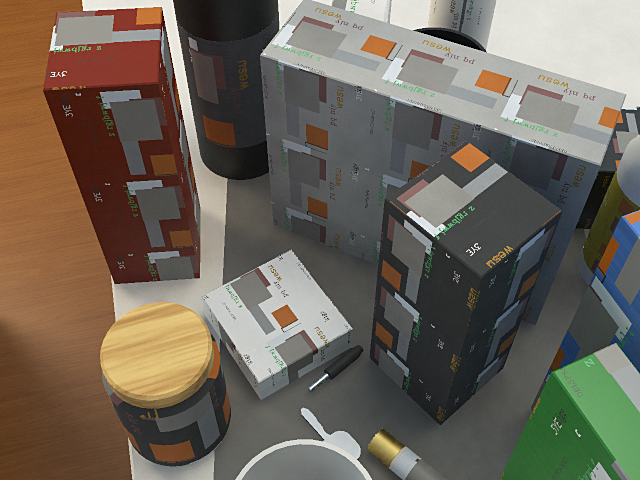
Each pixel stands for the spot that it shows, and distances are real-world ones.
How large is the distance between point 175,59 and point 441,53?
349 millimetres

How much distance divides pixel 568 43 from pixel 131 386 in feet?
1.835

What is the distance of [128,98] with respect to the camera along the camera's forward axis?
484 mm

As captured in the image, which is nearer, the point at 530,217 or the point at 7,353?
the point at 530,217

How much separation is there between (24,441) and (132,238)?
0.767 m

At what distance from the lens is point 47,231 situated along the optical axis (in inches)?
57.51

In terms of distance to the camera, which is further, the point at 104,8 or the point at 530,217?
the point at 104,8

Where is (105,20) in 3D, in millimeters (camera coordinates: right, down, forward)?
(-134, -137, 510)

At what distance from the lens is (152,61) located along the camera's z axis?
48.7 cm

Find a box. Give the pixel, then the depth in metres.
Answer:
[406,115], 0.509 metres

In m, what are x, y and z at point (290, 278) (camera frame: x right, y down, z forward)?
(-0.022, 0.029, 0.606)

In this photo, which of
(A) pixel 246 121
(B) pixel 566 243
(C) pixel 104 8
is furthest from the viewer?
(C) pixel 104 8

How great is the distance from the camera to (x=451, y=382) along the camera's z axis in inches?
20.24

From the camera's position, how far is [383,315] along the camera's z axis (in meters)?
0.537

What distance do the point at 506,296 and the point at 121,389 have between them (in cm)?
22.9

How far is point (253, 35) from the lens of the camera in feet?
1.915

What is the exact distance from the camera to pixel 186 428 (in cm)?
50.3

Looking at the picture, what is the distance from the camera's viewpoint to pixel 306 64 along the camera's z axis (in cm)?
52.0

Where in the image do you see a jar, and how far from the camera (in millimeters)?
(166,383), 474 millimeters
